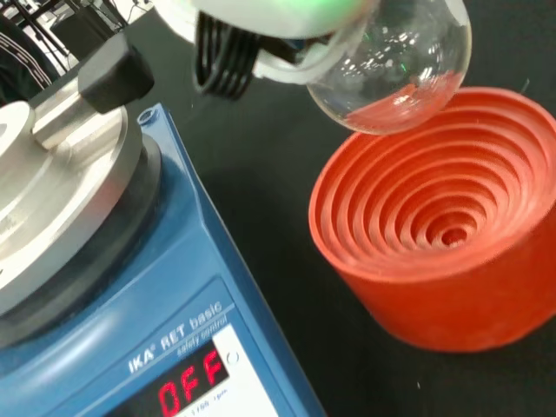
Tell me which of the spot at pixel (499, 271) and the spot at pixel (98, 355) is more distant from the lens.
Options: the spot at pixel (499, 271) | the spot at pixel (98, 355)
the spot at pixel (98, 355)
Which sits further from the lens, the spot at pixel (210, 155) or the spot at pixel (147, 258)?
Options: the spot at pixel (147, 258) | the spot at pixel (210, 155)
the spot at pixel (210, 155)
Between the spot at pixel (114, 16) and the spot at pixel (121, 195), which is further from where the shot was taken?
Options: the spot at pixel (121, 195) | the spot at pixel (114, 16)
the spot at pixel (114, 16)
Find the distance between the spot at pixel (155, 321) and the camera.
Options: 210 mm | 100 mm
210 mm
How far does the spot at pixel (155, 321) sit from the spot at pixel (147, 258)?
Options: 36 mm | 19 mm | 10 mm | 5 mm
36 mm
